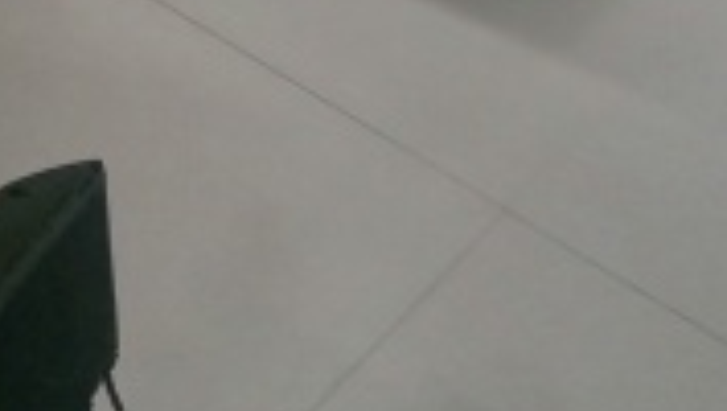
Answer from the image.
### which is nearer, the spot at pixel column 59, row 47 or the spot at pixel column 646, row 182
The spot at pixel column 646, row 182.

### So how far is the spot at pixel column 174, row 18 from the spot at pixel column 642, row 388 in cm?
13.7 centimetres.

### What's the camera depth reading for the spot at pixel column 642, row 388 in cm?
15.1 centimetres.

